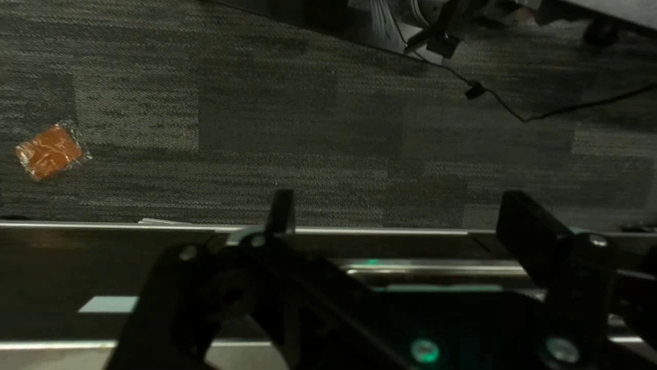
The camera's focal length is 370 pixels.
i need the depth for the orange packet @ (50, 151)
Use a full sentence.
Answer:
As far as I can tell, the orange packet @ (50, 151) is 87.9 cm from the camera.
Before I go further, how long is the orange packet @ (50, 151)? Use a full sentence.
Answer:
The longest measurement of the orange packet @ (50, 151) is around 15.3 cm.
